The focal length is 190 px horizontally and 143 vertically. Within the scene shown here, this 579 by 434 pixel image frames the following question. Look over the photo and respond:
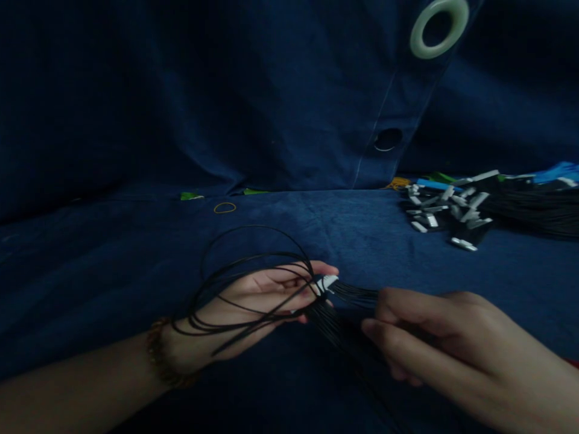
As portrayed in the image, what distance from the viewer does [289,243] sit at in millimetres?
294

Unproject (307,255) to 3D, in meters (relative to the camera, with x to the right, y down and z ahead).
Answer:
(0.026, 0.072, 0.272)

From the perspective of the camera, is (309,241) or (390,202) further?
(390,202)

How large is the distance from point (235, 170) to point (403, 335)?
1.333ft

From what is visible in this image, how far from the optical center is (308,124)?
0.331 meters

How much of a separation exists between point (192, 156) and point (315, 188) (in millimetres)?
271

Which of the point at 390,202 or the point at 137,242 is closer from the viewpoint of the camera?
the point at 137,242

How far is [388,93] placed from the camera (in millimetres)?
320

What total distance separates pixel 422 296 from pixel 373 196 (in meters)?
0.340

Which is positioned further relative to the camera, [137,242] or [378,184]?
[378,184]

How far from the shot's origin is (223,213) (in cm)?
36.8

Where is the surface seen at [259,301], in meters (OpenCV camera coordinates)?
(-0.022, 0.083, 0.140)

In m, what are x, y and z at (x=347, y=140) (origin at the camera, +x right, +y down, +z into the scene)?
(0.108, -0.190, 0.364)

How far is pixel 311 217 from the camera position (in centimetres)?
35.3

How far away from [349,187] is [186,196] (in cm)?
36.1

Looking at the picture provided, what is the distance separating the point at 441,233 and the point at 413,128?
252 mm

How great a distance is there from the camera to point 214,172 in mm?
411

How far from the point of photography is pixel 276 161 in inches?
14.63

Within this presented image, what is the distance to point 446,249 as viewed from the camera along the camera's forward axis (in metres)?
0.274

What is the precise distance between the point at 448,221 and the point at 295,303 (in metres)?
0.319

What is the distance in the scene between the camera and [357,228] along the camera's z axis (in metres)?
0.322
